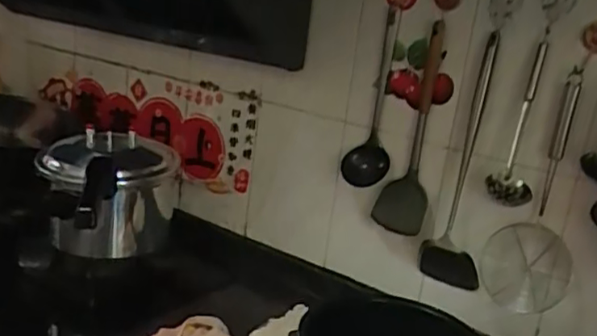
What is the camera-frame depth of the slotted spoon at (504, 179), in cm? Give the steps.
Edges: (547, 27), (528, 202)
Physical size across the line of sight ~ 27.0 cm
Size in the image = sqrt((547 - 528)**2 + (202 - 27)**2) = 176 px
Focal length ~ 590 px
Depth = focal length * physical size / size in the image = 590 * 27.0 / 176 = 90.5 cm
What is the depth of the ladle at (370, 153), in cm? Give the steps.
Edges: (395, 7), (343, 178)
Physical size across the line of sight ~ 32.3 cm
Size in the image = sqrt((395 - 343)**2 + (178 - 7)**2) = 179 px
Depth = focal length * physical size / size in the image = 590 * 32.3 / 179 = 106.5 cm
